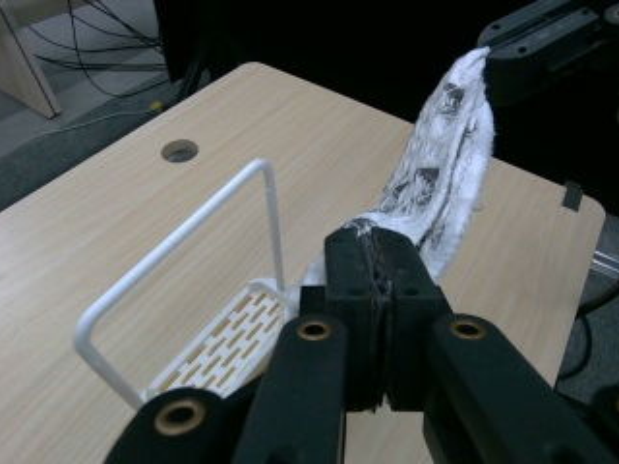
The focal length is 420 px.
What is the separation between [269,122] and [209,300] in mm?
300

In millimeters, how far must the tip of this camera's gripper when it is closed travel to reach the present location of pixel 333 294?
33

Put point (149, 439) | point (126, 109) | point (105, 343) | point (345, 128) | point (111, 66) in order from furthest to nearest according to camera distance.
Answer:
point (111, 66)
point (126, 109)
point (345, 128)
point (105, 343)
point (149, 439)

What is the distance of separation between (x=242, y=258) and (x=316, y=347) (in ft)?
1.30

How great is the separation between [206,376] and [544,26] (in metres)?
0.34

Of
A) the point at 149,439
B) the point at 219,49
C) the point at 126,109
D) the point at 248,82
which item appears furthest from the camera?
the point at 126,109

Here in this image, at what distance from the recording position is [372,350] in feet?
0.26

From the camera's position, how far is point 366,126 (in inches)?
24.14

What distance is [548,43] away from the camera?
13.9cm

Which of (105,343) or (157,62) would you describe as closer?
(105,343)

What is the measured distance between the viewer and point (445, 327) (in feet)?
0.23

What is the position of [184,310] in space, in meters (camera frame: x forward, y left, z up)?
(0.417, 0.122, -0.077)

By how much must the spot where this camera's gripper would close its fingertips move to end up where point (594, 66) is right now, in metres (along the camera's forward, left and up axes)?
(0.037, -0.090, 0.068)

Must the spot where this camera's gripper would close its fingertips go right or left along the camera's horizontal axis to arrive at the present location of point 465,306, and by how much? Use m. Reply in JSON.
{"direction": "right", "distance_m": 0.145}

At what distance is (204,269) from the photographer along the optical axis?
1.466 ft

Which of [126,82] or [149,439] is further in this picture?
[126,82]

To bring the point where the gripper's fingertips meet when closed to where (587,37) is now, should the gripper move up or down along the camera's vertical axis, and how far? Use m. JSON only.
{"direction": "up", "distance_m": 0.076}

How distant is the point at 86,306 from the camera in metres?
0.42

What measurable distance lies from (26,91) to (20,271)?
4.916 feet

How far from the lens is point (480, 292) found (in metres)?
0.43

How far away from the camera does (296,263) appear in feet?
1.49

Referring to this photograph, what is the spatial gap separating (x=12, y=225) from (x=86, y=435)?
0.880 feet

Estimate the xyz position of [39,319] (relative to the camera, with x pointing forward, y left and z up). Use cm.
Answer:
(40.8, 25.6, -8.4)

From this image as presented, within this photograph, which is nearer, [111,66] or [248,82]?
[248,82]

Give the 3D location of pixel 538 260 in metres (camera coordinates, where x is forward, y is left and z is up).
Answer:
(0.464, -0.262, -0.032)

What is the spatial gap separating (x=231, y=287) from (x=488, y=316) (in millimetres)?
264

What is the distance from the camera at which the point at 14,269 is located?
44.3cm
